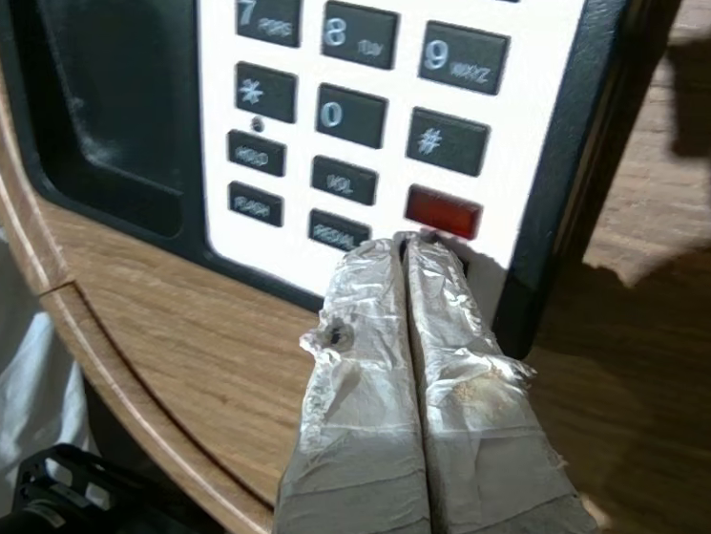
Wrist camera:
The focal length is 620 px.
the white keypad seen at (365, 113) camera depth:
11.4cm
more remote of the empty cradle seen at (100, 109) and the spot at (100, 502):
The spot at (100, 502)
